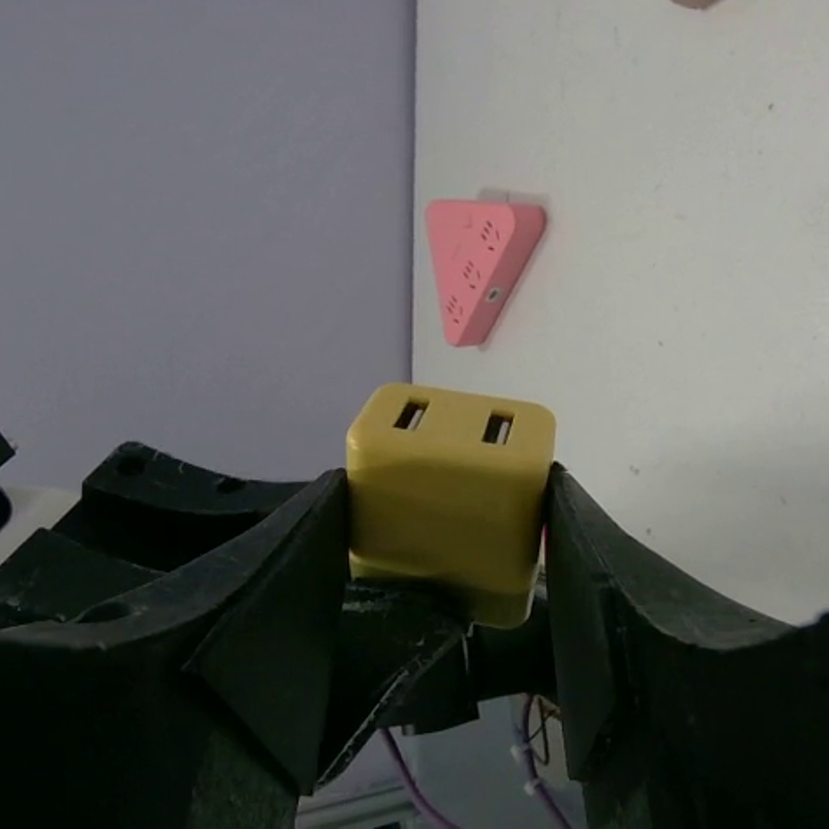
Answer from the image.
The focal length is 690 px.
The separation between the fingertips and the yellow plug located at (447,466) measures 0.8 inches.
